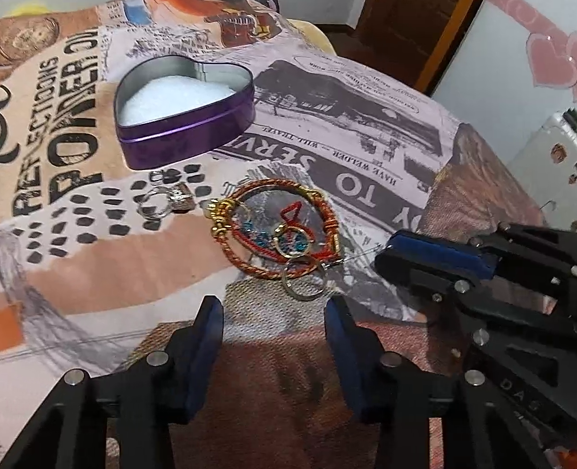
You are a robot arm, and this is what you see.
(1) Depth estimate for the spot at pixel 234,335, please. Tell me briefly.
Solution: About 118 millimetres.
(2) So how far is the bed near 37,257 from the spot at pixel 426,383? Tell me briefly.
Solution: ~170 millimetres
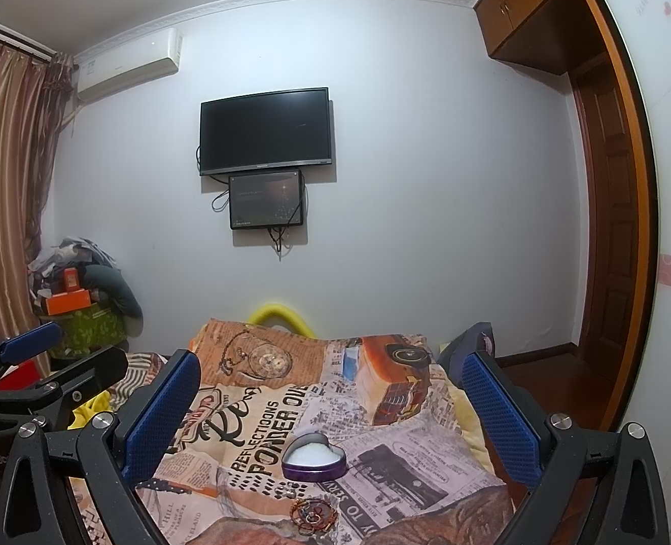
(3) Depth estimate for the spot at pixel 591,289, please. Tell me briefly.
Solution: About 1598 millimetres.
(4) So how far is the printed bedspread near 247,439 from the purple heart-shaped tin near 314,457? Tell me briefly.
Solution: ~145 millimetres
